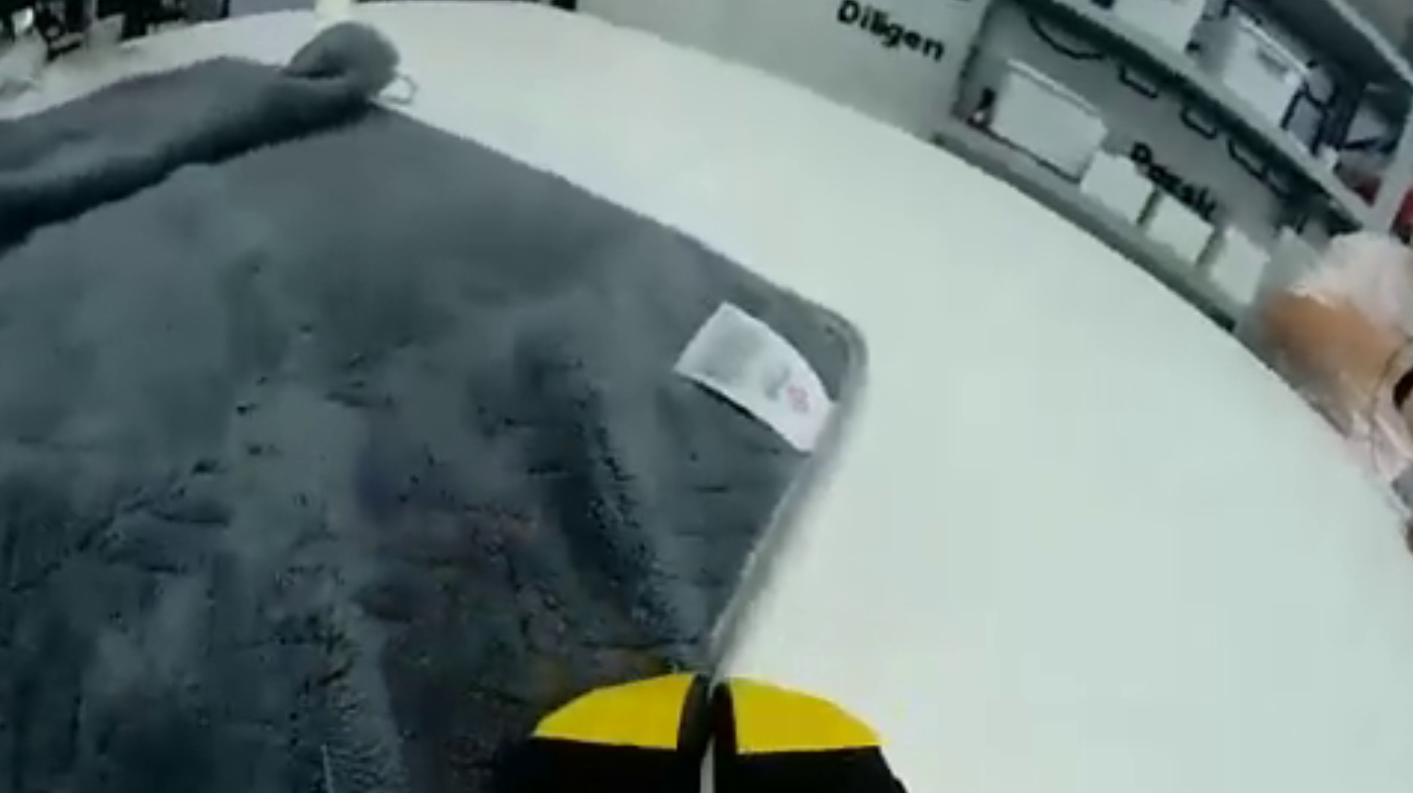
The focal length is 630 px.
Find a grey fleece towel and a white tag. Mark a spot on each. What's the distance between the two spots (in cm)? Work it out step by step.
Grey fleece towel: pixel (301, 461), depth ≈ 12.0 cm
White tag: pixel (734, 357), depth ≈ 19.6 cm
Difference across the image ≈ 10.4 cm
Depth difference = 19.6 − 12.0 = 7.6 cm
Distance = √(difference across the image² + depth difference²) = √(10.4² + 7.6²) = 12.9 cm
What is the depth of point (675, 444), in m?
0.162
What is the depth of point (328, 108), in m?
0.266
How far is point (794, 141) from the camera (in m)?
0.534
